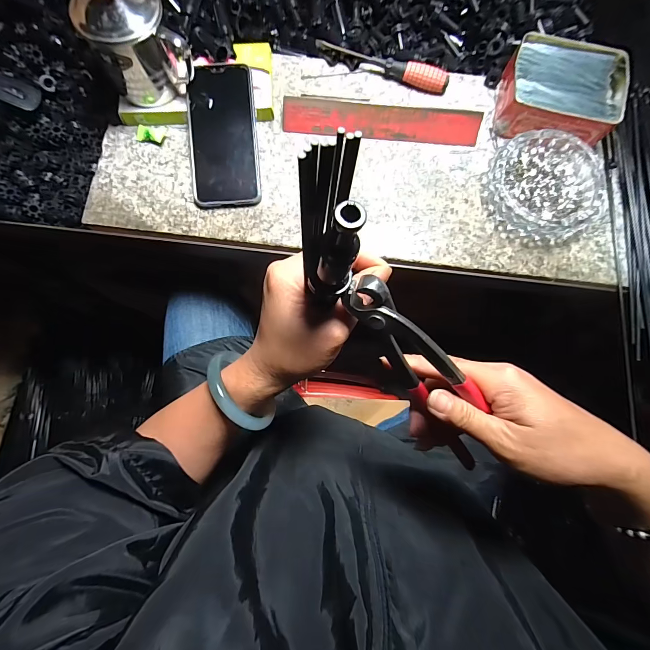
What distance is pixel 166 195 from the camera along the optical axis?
0.389 m

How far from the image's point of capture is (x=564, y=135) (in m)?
0.393

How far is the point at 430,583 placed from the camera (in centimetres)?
24.7

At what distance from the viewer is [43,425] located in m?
0.985

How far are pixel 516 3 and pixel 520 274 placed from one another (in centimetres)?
33.7

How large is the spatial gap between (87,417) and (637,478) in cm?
117.1

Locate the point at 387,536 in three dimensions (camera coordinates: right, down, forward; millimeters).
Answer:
(50, 171, 278)

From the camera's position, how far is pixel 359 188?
1.301 feet

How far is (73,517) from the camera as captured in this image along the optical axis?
0.746ft

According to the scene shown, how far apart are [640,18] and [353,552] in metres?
0.659

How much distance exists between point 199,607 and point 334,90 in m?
0.507

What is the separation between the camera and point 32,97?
1.274 feet

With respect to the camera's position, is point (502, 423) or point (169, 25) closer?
point (502, 423)

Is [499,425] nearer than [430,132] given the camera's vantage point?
Yes

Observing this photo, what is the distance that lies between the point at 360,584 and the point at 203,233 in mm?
353

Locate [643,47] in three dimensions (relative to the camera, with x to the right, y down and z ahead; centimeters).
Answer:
(37.3, -32.6, 39.7)

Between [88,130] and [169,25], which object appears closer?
[169,25]

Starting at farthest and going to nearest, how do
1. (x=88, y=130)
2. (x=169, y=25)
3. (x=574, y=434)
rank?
(x=88, y=130), (x=169, y=25), (x=574, y=434)

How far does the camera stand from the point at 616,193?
404 millimetres

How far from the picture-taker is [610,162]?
0.410m

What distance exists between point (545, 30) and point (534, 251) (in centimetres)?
27.7

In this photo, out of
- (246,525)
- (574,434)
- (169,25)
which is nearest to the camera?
(574,434)

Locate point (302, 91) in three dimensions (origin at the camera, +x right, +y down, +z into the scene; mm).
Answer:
(-29, -295, 422)
